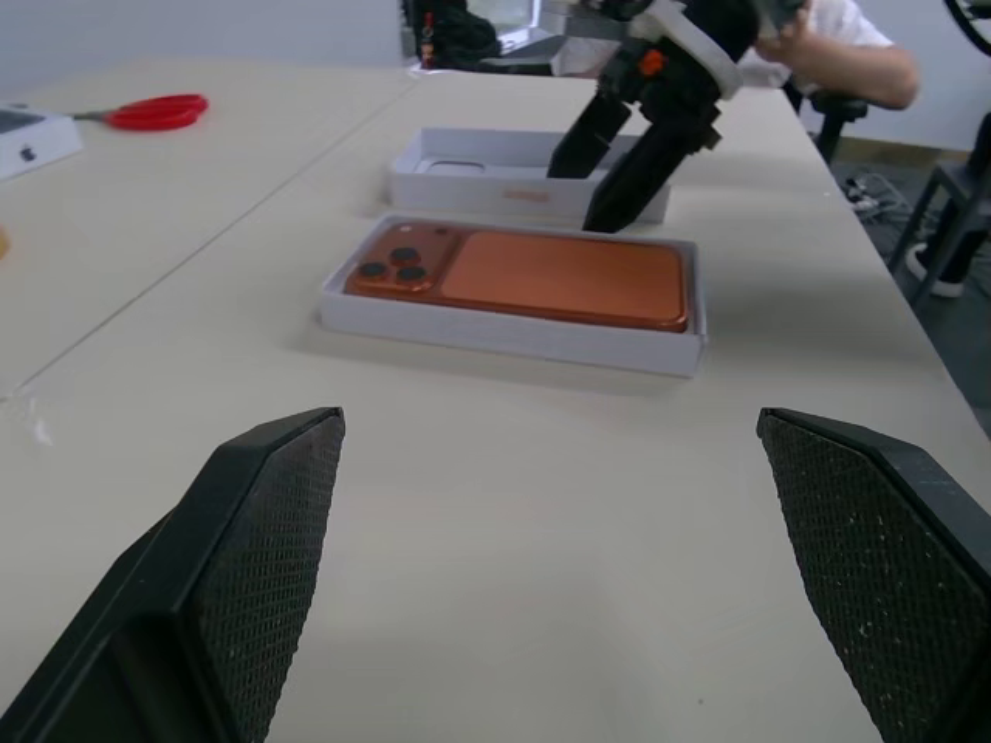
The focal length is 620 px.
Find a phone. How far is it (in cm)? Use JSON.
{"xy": [418, 256], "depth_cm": 29.7}
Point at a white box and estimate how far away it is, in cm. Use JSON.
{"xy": [655, 352], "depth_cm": 25.3}
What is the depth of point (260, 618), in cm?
6.9
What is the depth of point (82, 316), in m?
0.288
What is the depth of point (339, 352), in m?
0.266
